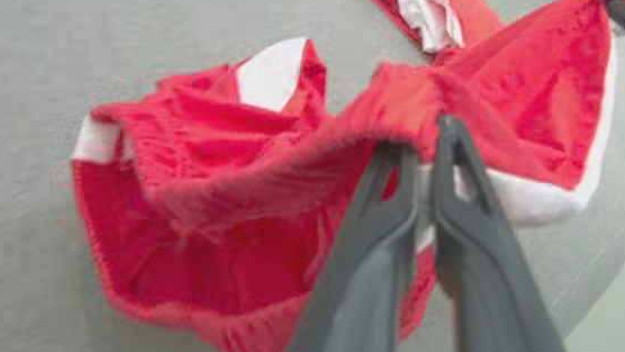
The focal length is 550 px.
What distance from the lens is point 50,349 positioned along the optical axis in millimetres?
252

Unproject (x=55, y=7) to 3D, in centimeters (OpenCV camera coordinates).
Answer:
(-15.9, -10.6, 35.9)

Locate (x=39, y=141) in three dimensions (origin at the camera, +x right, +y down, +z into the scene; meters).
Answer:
(-0.135, -0.019, 0.300)

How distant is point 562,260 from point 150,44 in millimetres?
369

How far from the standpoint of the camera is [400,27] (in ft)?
1.776

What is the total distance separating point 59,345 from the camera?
0.832ft

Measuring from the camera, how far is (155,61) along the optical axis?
36.5 centimetres

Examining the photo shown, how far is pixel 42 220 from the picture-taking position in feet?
0.911

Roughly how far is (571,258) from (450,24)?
0.244 metres

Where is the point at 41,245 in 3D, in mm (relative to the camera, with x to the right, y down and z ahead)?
(-119, 30, 271)

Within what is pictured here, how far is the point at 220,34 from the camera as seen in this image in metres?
0.409

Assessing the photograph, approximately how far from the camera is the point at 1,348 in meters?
0.244

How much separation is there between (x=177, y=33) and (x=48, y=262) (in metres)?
0.184

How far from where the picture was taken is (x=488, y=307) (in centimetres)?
6.6

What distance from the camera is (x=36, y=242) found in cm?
27.1

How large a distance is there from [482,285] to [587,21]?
23.9 cm

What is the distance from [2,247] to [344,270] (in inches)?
9.22
